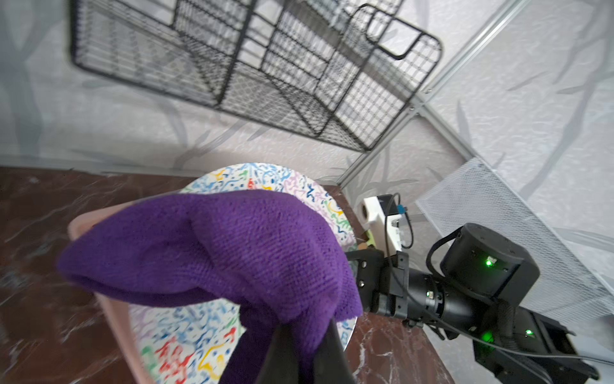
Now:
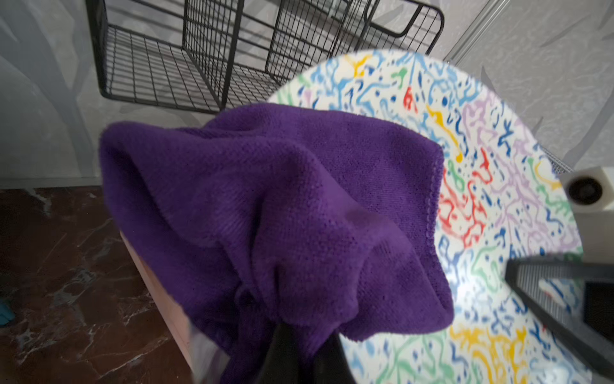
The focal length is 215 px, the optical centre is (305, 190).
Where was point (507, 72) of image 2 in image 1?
[478, 108]
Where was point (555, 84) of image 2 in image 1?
[517, 125]
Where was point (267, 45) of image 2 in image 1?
[264, 43]
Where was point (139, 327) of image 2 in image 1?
[81, 344]
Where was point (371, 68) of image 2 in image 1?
moved
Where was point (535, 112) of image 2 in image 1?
[499, 147]
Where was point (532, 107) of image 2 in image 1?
[497, 143]
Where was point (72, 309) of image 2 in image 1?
out of view
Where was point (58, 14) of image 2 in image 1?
out of view
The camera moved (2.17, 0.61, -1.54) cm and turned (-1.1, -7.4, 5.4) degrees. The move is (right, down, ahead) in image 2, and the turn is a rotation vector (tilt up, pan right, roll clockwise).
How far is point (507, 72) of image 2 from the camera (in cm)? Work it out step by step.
Same point in image 1: (478, 108)
Lens distortion: small, but non-square pixels can throw off triangulation
Depth ≈ 54.8 cm
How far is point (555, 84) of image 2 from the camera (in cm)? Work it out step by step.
Same point in image 1: (517, 125)
Lens distortion: small
Without the rotation = (517, 125) rotated by (1.1, 7.4, -5.4) degrees = (573, 86)
Parallax in x = 573 − 555 = 18 px
Pixels from centre = 573 − 305 = 268 px
Depth = (focal length × move right − pixels from centre × move ahead) ÷ parallax = (215 × 2.17 − 268 × (-1.54)) ÷ 18 = (466.55 − (-412.72)) ÷ 18 = 879.27 ÷ 18 = 48.8 cm
